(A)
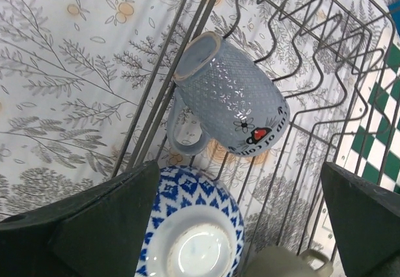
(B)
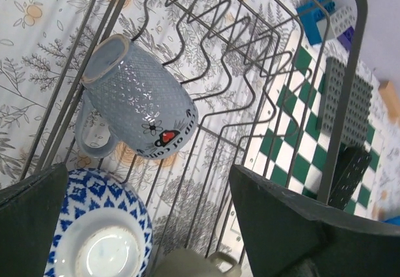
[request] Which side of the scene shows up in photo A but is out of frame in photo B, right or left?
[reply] Left.
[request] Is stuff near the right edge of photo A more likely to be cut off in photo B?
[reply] No.
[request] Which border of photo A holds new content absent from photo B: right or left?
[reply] Left.
